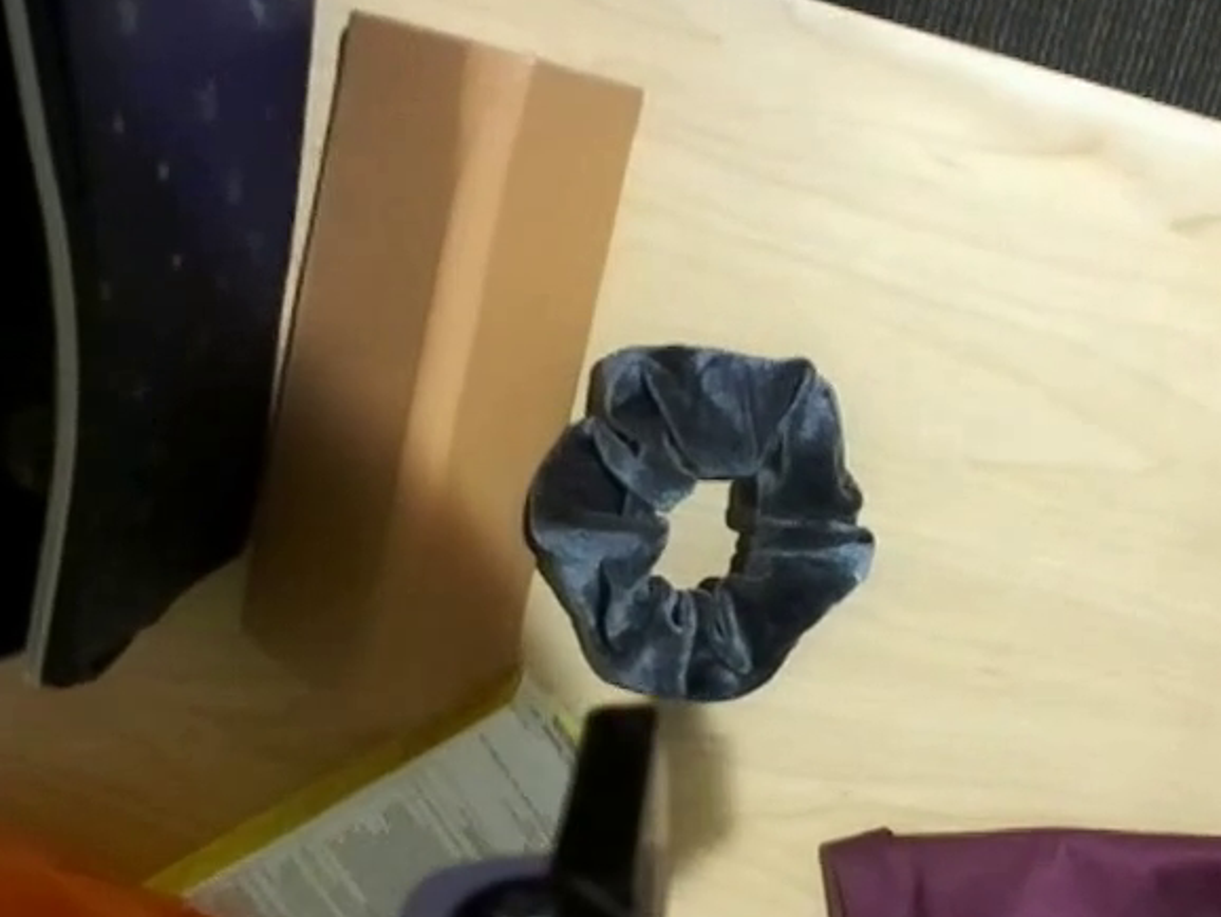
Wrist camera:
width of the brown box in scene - 6.9cm
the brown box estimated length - 15.4cm
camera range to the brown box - 33.4cm
